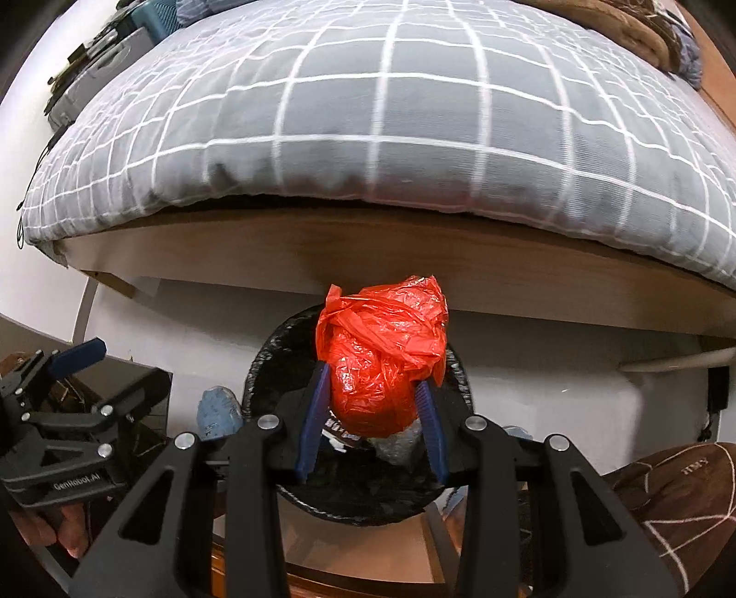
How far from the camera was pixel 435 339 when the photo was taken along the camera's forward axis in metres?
0.118

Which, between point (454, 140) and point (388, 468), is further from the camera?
point (388, 468)

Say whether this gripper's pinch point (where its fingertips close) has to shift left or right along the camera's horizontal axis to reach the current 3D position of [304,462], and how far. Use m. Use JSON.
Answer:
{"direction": "left", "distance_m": 0.020}

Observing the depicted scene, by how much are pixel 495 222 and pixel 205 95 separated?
21.3 cm

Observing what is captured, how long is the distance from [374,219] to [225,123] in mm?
118

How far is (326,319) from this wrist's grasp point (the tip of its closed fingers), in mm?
36

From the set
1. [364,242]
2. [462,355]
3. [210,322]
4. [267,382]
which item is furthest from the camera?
[210,322]

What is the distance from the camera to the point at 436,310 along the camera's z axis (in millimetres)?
132

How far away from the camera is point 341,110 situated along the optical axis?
4.43 inches

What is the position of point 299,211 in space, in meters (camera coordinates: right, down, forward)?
(-0.056, -0.065, 0.199)

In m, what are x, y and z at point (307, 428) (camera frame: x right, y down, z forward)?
(-0.020, 0.038, 0.076)

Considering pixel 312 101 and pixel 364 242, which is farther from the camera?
pixel 364 242

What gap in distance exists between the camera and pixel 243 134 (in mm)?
120

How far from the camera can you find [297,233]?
0.717 feet

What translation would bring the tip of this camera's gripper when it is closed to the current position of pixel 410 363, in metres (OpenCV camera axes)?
(0.012, -0.012, -0.021)

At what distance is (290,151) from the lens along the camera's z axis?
121 mm

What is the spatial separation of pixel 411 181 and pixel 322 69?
0.262ft

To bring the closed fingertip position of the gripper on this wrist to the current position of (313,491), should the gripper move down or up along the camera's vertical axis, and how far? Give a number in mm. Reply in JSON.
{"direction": "down", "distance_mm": 211}

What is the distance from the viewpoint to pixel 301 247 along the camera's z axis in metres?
0.240

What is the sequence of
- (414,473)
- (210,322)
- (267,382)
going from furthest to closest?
(210,322), (267,382), (414,473)

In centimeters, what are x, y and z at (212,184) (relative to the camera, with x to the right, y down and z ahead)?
(-9.4, -6.7, 13.5)

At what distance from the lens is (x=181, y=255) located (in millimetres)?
286

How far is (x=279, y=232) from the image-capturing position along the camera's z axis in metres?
0.220

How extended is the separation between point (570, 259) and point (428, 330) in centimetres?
14.8

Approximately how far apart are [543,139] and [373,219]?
0.404 ft

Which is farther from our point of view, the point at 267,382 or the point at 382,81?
the point at 267,382

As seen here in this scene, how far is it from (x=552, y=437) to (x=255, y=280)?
346 mm
